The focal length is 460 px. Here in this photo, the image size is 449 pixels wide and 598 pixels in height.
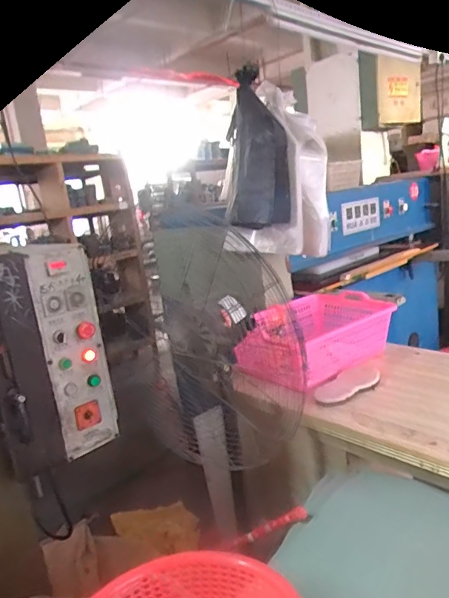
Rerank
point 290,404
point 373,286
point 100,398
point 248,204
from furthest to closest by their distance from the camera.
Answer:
1. point 373,286
2. point 248,204
3. point 290,404
4. point 100,398

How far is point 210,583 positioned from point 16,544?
526 mm

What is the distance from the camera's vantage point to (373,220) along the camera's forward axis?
254.2cm

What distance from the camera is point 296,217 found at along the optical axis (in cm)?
166.4

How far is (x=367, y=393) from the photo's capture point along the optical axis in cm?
132.7

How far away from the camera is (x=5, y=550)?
99.9 cm

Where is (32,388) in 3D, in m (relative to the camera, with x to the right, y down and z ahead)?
(-0.427, 0.198, 1.018)

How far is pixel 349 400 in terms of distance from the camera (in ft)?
4.273

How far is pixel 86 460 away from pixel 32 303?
1.822 m

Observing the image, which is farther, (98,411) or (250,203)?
(250,203)

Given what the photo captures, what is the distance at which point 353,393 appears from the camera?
1.328m

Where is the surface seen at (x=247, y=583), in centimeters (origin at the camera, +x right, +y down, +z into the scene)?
(3.6, 45.3, 73.0)

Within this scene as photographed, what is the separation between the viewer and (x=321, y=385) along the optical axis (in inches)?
54.23

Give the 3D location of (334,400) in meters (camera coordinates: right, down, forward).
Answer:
(0.314, 0.288, 1.308)

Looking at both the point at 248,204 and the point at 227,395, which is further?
the point at 248,204

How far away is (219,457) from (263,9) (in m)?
1.672

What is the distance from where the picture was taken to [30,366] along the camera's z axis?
39.87 inches

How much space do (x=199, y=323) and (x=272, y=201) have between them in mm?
750

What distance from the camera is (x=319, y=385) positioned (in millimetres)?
1375

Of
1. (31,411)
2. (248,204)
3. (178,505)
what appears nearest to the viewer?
(31,411)

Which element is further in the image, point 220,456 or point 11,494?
point 220,456

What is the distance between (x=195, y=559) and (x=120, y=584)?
0.119m

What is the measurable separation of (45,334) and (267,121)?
41.96 inches
